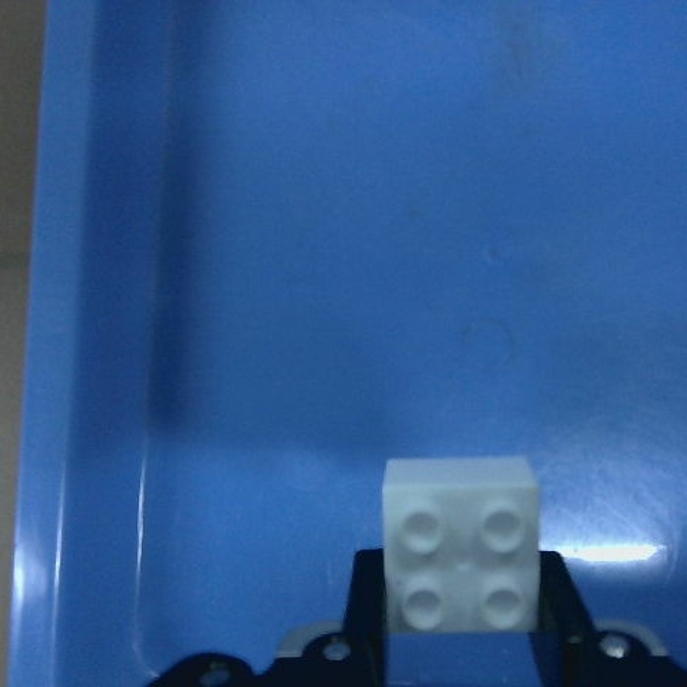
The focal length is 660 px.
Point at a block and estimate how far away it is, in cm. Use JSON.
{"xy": [461, 515], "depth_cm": 13.9}
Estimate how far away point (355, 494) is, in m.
0.218
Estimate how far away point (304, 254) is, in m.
0.216
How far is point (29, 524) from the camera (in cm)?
18.4
